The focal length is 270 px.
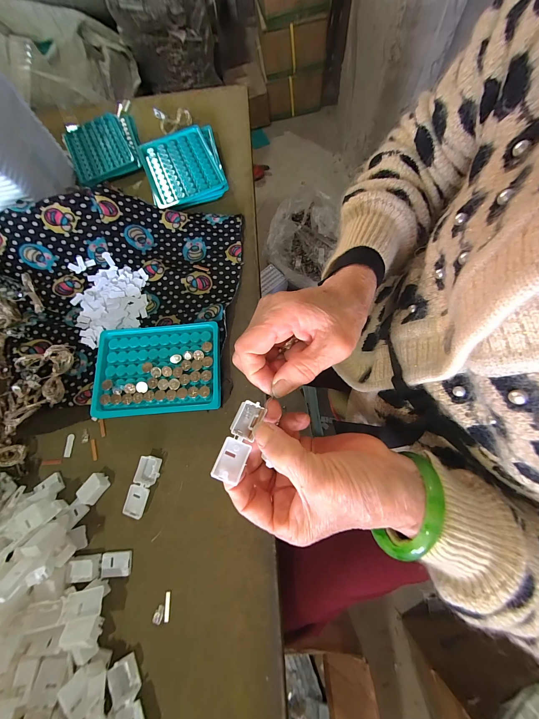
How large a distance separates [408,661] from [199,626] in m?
0.94

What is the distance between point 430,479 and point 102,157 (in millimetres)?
573

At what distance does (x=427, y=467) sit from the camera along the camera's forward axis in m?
0.20

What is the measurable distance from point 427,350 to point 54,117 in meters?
0.66

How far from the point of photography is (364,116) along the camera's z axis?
1095 millimetres

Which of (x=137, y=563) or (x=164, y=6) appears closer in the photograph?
(x=137, y=563)

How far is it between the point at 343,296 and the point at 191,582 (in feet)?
0.93

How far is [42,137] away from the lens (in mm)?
344

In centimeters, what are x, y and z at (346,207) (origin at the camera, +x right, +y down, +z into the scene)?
(7.9, -15.5, 27.2)

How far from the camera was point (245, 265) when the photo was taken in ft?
1.11

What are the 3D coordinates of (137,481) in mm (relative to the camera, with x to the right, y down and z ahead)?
(-131, 121, 265)

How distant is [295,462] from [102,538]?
230 mm

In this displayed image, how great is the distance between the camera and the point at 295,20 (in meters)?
1.18

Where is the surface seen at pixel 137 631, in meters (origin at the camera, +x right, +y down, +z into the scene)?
(-0.117, 0.241, 0.236)

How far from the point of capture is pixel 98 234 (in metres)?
0.32

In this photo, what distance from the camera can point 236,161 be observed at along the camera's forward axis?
0.40 meters

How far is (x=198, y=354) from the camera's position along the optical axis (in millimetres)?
280

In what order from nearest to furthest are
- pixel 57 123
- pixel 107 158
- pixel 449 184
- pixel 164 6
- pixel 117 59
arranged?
pixel 449 184 < pixel 107 158 < pixel 57 123 < pixel 164 6 < pixel 117 59

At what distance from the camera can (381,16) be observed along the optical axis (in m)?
0.89

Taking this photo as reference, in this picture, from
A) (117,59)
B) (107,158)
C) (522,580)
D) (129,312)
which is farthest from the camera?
(117,59)

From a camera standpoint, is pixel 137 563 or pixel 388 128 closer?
pixel 137 563

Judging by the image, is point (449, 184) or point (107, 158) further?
point (107, 158)

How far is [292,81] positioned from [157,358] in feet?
5.94
